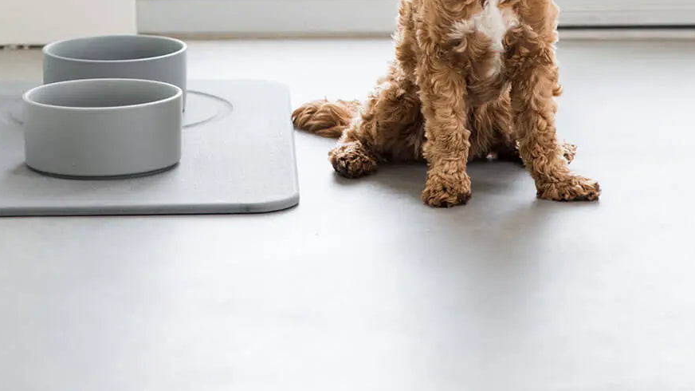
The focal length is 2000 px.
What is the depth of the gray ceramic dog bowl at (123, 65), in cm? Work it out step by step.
Endpoints: (42, 51), (187, 74)
Real size ≈ 16.9 cm
Size in pixels = √((187 - 42)² + (74 - 51)²) = 147 px
Depth = focal length · real size / size in pixels = 2000 · 16.9 / 147 = 229.9 cm
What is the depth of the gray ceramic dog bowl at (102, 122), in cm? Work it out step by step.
Endpoints: (22, 128), (182, 128)
Real size ≈ 16.3 cm
Size in pixels = 182 - 22 = 160 px
Depth = focal length · real size / size in pixels = 2000 · 16.3 / 160 = 203.8 cm
